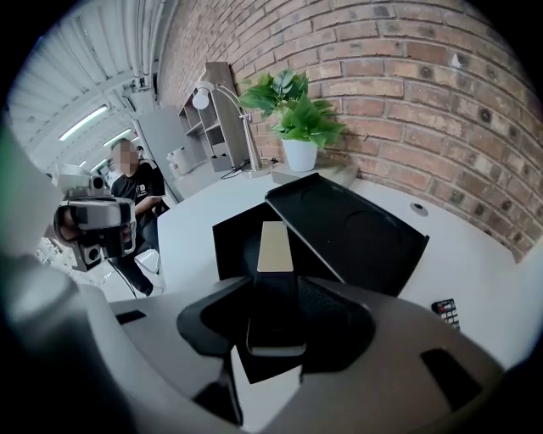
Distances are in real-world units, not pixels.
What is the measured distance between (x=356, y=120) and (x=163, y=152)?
1.828 meters

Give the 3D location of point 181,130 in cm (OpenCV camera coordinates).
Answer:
(-114.9, -104.1, 118.6)

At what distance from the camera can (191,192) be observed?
0.593 metres

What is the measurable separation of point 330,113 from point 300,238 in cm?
41.8

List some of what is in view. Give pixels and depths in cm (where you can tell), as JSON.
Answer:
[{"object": "open black box", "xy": [228, 241], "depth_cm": 24.9}, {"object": "remote control", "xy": [446, 314]}]

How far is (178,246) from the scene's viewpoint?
28.6 cm

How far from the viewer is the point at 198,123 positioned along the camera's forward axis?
27.43 inches

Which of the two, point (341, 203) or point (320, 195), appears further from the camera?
point (320, 195)

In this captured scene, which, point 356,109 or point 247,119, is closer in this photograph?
point 356,109

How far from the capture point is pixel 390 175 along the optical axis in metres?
0.307

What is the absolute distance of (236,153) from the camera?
653 millimetres

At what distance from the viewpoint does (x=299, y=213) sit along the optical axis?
0.661 feet

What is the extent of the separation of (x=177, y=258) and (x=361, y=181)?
572 mm

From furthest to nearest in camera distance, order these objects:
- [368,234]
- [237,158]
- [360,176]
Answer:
[237,158] → [360,176] → [368,234]

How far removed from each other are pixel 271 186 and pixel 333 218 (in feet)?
0.951

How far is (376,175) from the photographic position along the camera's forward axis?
34.3 centimetres

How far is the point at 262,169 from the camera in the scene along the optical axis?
0.526 m

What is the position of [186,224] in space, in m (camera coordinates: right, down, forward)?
(-0.279, 0.025, 0.355)
